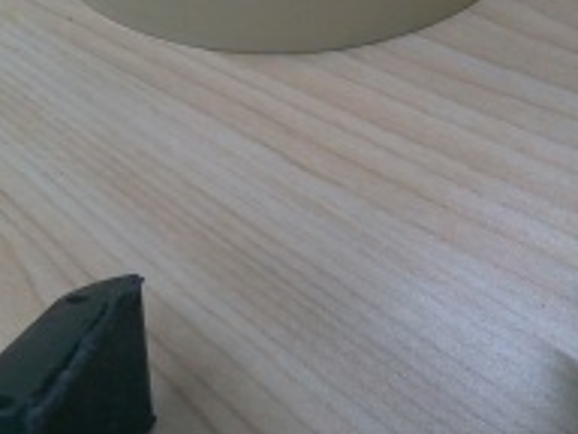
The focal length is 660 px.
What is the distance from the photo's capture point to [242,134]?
13.2cm

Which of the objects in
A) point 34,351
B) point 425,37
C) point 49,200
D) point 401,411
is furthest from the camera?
point 425,37

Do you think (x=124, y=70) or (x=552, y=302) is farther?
(x=124, y=70)

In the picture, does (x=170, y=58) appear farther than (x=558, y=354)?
Yes

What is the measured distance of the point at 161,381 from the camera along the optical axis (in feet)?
0.34

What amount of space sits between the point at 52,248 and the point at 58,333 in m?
0.05

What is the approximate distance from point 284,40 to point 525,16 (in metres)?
0.06

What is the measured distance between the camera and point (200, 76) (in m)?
0.14

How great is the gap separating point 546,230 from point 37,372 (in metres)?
0.09

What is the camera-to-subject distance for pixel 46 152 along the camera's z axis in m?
0.13

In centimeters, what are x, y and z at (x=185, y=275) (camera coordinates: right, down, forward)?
(-1.8, 1.0, 11.5)

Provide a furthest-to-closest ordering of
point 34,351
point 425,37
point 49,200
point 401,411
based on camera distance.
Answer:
point 425,37 → point 49,200 → point 401,411 → point 34,351

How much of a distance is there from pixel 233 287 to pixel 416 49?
6.8 cm

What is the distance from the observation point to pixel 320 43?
0.465ft

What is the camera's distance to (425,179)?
0.12 meters

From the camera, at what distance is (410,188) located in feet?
0.40

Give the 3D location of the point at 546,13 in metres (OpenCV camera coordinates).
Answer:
(0.058, -0.046, 0.148)

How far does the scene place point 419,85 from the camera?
0.450 ft

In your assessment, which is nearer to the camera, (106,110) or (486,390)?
(486,390)

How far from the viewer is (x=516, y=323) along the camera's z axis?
0.11 metres

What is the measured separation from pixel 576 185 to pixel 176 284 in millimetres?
77

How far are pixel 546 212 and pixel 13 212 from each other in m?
0.10

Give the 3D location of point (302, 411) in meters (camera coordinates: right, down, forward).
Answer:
(0.002, 0.030, 0.100)
